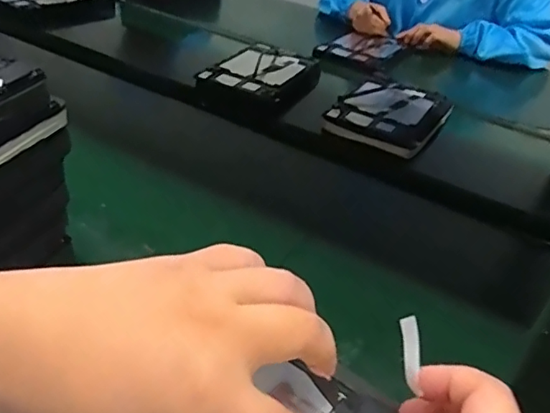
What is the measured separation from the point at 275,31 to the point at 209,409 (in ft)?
6.530

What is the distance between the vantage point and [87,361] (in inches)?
7.36

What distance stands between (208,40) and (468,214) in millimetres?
1603

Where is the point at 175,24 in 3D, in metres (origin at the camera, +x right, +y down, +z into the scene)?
(-0.277, -0.508, 1.474)

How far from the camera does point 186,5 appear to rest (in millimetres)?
1430

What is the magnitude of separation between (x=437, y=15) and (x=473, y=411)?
1355mm

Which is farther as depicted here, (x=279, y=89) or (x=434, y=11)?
(x=434, y=11)

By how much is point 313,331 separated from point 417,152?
2.124ft

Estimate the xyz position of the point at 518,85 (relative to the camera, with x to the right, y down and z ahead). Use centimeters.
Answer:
(58.7, -29.3, 128.5)

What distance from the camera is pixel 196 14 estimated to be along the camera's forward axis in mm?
1488

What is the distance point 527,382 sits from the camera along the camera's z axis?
0.359 metres

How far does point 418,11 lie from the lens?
1390 millimetres

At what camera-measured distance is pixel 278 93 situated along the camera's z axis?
91.7 cm

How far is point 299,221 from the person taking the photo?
65.2cm

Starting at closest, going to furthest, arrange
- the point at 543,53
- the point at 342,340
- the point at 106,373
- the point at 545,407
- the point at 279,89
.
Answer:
the point at 106,373 < the point at 545,407 < the point at 342,340 < the point at 279,89 < the point at 543,53

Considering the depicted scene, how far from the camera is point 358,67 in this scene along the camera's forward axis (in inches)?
45.55

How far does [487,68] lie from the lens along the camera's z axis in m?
1.291

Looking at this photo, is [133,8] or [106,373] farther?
[133,8]

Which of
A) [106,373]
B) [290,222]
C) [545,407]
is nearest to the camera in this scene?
[106,373]

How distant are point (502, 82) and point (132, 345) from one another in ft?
4.320

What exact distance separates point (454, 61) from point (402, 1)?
0.777ft

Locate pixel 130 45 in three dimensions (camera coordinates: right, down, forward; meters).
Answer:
(-0.405, -0.451, 1.481)

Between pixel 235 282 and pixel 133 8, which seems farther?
pixel 133 8
